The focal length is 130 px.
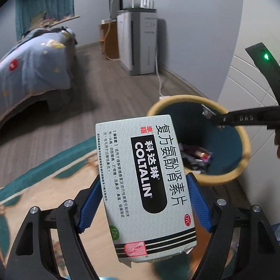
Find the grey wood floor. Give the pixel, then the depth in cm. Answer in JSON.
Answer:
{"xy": [107, 90], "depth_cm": 88.2}

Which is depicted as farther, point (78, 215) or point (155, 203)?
point (155, 203)

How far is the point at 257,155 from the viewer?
1.038ft

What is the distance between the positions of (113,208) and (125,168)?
3.2cm

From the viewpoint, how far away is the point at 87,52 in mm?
1929

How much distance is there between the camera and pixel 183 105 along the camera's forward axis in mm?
351

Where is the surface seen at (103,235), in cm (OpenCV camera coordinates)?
(-6.2, 15.4, 16.8)

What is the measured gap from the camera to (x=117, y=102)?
0.78 meters

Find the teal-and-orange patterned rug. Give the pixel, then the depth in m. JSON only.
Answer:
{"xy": [38, 178], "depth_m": 0.217}

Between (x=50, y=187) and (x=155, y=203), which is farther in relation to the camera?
(x=50, y=187)

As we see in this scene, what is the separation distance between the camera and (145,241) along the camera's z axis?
0.08m

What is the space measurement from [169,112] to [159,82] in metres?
0.71

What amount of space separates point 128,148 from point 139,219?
0.06m

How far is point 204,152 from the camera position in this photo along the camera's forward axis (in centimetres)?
42.4

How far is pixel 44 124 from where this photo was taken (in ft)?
2.26

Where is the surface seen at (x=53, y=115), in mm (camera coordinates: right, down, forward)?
(-582, -169, 740)

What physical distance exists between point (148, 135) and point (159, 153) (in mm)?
18

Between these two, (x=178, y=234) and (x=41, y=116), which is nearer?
(x=178, y=234)

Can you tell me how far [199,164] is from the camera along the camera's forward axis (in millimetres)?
406

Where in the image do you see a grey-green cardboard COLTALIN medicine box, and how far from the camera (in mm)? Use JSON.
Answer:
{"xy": [145, 189], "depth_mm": 96}
